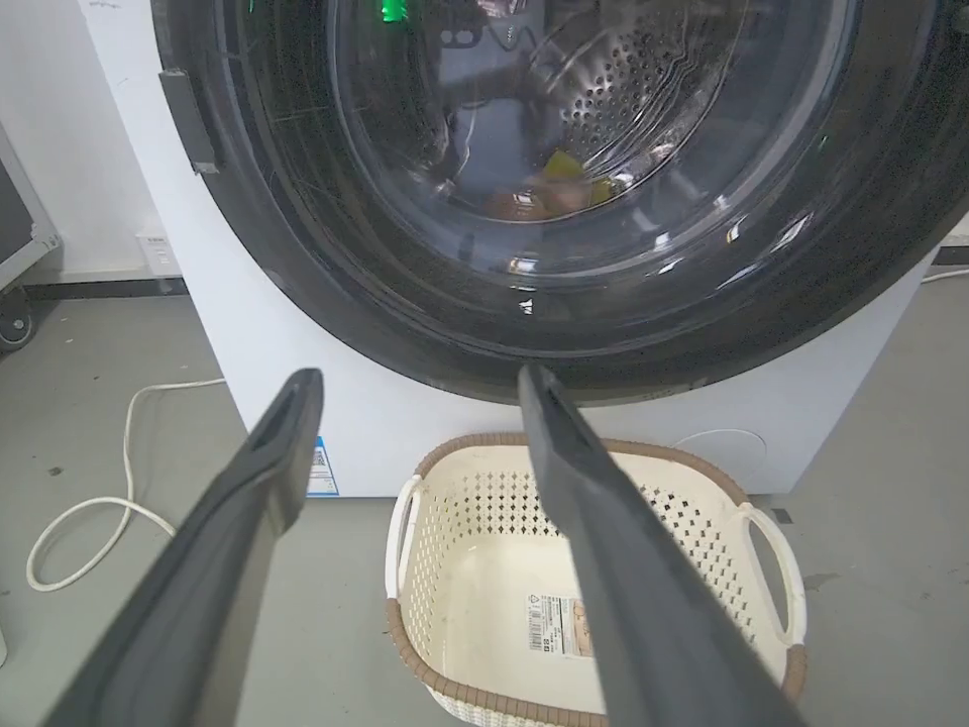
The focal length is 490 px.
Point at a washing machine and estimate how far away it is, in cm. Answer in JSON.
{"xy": [634, 193], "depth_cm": 37.9}
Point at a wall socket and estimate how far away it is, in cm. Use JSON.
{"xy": [153, 243], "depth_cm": 99.7}
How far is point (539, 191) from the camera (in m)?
0.387
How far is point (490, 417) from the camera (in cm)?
49.4
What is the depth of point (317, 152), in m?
0.334
